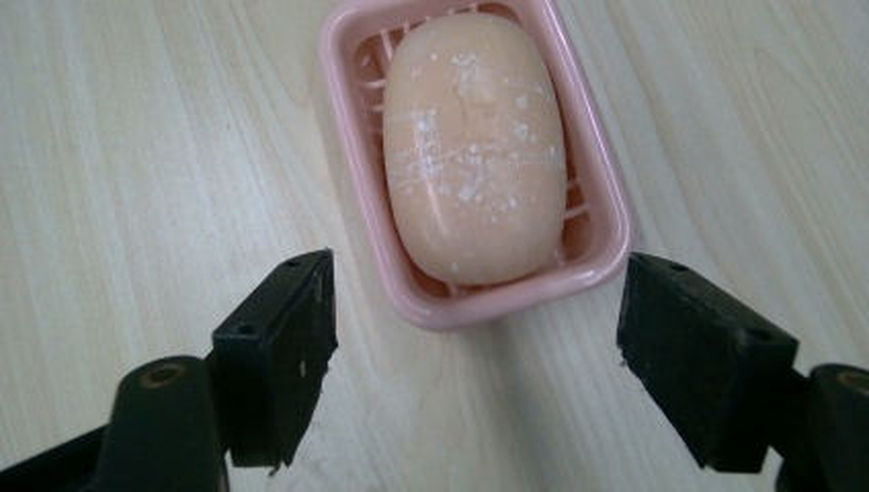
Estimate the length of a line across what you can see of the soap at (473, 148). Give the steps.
True span ≈ 5.5 cm
Opposite edges: (386, 156), (562, 141)
Span in the image = √((562 - 386)² + (156 - 141)²) = 177 px
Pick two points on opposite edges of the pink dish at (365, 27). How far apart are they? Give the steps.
True span ≈ 8.5 cm
Opposite edges: (354, 179), (595, 107)
Span in the image = √((595 - 354)² + (179 - 107)²) = 252 px
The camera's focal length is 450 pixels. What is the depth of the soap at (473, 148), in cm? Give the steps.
Distance from the camera = focal length · true span / span in the image = 450 · 5.5 / 177 = 14.0 cm
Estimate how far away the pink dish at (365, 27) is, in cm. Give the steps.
Distance from the camera = focal length · true span / span in the image = 450 · 8.5 / 252 = 15.2 cm
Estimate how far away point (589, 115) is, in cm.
15.0
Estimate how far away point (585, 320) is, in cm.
17.1
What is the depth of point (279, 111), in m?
0.187
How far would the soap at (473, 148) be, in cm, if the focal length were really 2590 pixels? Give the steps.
Distance from the camera = focal length · true span / span in the image = 2590 · 5.5 / 177 = 80.5 cm
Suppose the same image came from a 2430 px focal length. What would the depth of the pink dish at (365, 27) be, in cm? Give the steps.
Distance from the camera = focal length · true span / span in the image = 2430 · 8.5 / 252 = 82.0 cm
